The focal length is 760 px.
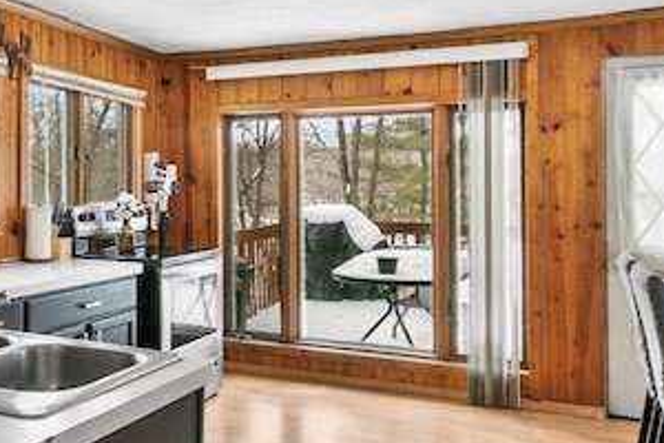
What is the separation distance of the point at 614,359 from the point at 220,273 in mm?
2286

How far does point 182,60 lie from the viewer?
5.24 meters

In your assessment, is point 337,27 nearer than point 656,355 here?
No

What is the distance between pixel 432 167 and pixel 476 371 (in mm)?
1241

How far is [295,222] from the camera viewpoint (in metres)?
5.20

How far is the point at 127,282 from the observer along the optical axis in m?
3.59

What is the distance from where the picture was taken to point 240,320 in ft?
17.7

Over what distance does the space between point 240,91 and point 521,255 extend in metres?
2.06

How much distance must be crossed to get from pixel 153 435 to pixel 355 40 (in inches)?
146

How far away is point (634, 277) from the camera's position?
9.11ft

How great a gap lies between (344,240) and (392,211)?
384 mm

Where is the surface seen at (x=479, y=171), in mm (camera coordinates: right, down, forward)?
(840, -303, 4681)

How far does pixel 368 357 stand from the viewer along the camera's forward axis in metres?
5.06

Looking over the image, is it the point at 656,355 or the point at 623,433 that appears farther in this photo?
the point at 623,433

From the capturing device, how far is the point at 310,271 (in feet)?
17.3

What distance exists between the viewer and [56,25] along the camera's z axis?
13.0ft

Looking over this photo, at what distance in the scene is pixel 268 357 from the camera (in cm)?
522

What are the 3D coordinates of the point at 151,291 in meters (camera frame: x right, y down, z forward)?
(-0.95, 0.37, 3.96)

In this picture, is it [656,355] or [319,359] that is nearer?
[656,355]

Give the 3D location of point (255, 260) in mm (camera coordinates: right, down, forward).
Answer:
(-543, 266, 5341)

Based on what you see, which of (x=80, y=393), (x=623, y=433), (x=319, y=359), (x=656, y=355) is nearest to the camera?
(x=80, y=393)

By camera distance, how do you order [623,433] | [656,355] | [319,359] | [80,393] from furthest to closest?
1. [319,359]
2. [623,433]
3. [656,355]
4. [80,393]

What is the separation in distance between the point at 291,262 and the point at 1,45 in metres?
2.45
